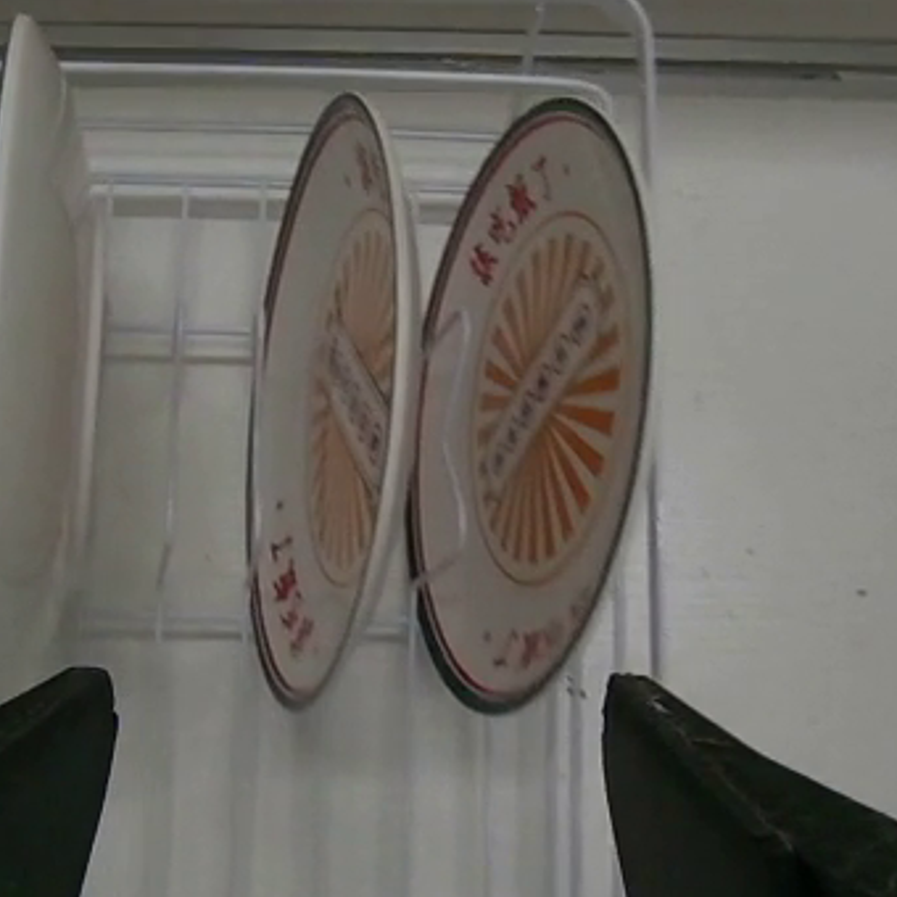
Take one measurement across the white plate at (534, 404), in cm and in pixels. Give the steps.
Real span ≈ 16.6 cm
Opposite edges: (504, 710), (561, 101)
Span in the image = √((561 − 504)² + (710 − 101)²) = 612 px
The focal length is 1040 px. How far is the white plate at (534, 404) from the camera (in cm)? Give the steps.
Distance = focal length × real span ÷ span in the image = 1040 × 16.6 ÷ 612 = 28.2 cm
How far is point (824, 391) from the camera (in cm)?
41.8
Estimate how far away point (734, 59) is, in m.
0.44
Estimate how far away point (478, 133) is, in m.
0.43
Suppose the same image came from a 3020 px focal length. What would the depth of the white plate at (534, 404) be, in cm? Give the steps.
Distance = focal length × real span ÷ span in the image = 3020 × 16.6 ÷ 612 = 81.9 cm
